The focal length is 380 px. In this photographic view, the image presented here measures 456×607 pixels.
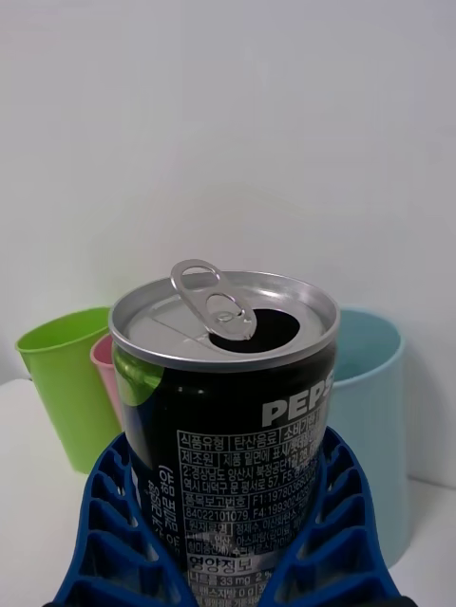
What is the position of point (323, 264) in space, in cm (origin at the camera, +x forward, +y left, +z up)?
(41.0, -10.9, 4.6)

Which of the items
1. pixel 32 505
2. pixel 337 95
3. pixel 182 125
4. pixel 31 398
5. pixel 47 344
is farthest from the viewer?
pixel 31 398

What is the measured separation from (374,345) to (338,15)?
1.012 ft

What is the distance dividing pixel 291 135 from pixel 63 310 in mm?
561

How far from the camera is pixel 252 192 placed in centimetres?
42.7

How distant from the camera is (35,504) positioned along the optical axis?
53.9cm

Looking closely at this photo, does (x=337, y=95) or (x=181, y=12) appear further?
(x=181, y=12)

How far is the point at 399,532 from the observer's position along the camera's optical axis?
354 mm

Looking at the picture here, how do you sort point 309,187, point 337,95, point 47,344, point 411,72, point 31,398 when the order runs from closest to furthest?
point 411,72, point 337,95, point 309,187, point 47,344, point 31,398

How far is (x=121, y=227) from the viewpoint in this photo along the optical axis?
0.56 m

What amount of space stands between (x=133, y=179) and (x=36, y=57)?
23.3 centimetres

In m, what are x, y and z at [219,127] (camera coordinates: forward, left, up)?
(0.420, 0.005, 0.203)

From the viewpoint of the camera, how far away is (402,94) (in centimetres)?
31.9

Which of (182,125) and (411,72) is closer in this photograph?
(411,72)

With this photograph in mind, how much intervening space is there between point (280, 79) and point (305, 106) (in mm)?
38

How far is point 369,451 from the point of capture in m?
0.31

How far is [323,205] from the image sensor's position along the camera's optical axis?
0.39 meters

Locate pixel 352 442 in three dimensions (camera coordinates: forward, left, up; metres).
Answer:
(0.303, -0.105, -0.111)

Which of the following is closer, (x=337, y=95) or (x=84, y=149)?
(x=337, y=95)

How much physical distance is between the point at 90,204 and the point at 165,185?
0.16 m

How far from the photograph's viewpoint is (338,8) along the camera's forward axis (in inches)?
12.73

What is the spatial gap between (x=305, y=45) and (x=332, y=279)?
0.23 metres

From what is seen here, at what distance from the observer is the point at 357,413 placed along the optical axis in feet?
0.96
